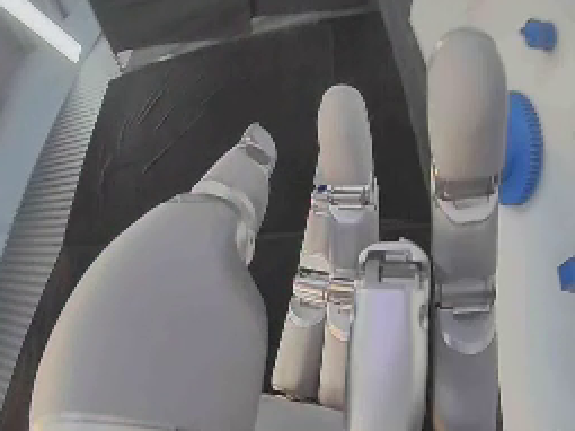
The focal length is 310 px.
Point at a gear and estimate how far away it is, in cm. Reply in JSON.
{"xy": [522, 147], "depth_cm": 14.3}
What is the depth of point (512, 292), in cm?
17.8
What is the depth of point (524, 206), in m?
0.16
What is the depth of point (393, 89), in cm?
84.4
